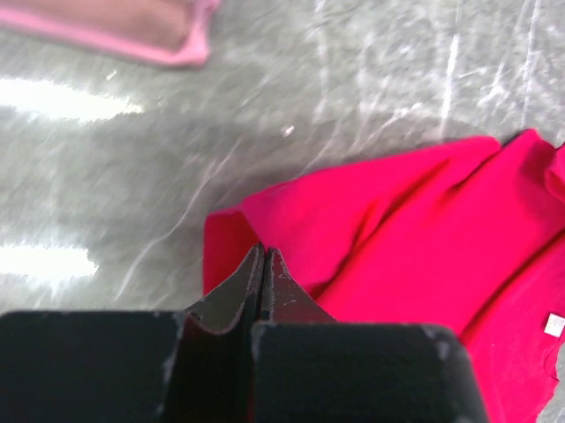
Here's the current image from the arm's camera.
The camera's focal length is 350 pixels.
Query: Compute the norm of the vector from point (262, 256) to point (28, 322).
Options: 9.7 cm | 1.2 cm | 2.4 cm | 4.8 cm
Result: 9.7 cm
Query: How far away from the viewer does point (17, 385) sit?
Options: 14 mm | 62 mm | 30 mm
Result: 30 mm
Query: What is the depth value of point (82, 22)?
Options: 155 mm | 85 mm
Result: 155 mm
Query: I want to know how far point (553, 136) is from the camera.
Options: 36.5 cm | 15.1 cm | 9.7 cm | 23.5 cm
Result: 36.5 cm
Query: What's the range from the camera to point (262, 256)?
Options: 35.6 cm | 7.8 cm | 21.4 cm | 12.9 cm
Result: 12.9 cm
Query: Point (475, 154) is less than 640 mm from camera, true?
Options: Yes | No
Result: Yes
